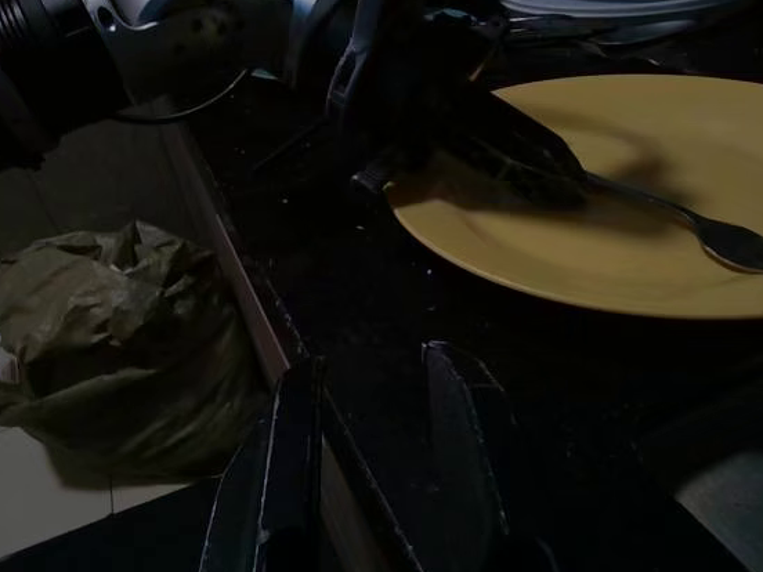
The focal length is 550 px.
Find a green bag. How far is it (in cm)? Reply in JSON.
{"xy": [114, 350], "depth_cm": 95.0}
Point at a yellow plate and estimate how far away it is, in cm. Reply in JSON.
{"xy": [687, 138], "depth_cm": 27.9}
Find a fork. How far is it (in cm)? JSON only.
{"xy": [740, 249], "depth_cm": 20.4}
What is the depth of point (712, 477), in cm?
15.6
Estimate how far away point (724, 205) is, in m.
0.233
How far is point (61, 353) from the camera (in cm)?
93.3
